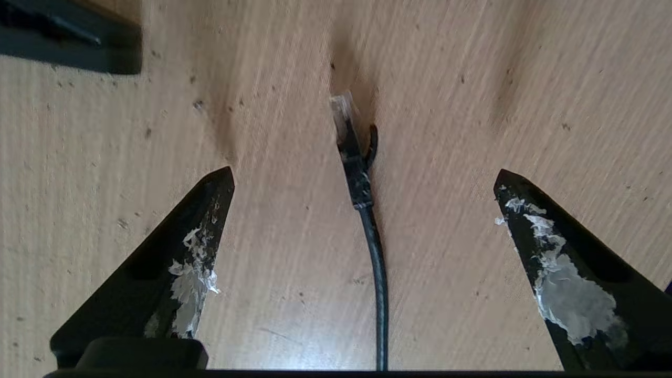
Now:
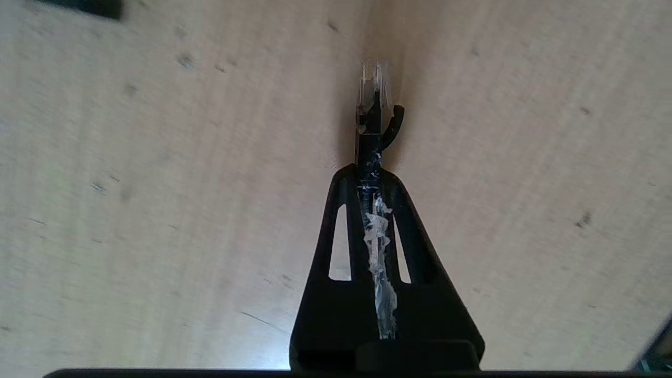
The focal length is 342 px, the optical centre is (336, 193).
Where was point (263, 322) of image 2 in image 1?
[281, 336]
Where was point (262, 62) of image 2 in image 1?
[269, 100]
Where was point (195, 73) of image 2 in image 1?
[207, 114]
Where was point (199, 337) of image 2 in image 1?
[221, 354]
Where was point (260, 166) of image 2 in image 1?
[272, 194]
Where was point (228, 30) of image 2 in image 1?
[236, 74]
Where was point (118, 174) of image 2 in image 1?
[140, 210]
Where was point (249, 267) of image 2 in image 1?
[266, 287]
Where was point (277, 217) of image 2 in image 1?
[289, 239]
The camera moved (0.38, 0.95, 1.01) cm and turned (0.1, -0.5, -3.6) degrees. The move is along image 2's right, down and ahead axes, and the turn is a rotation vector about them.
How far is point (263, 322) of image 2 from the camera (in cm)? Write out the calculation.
Match in image 1: (281, 336)
Lens distortion: small
Corrected for the turn = (281, 336) rotated by (-0.1, 0.5, 3.6) degrees = (275, 333)
Disparity in x = 275 - 263 = 12 px
Pixels from centre = 275 - 336 = -61 px
Depth = (focal length × move right - pixels from centre × move ahead) / disparity = (342 × 0.38 - (-61) × 1.01) / 12 = (129.96 - (-61.61)) / 12 = 191.57 / 12 = 16.0 cm
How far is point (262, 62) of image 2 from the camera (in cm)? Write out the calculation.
Match in image 1: (269, 100)
Lens distortion: small
Corrected for the turn = (269, 100) rotated by (-0.1, 0.5, 3.6) degrees = (278, 97)
Disparity in y = 97 - 62 = 35 px
Pixels from centre = 97 - 193 = -96 px
Depth = (focal length × move down - pixels from centre × move ahead) / disparity = (342 × 0.95 - (-96) × 1.01) / 35 = (324.9 - (-96.96)) / 35 = 421.86 / 35 = 12.1 cm
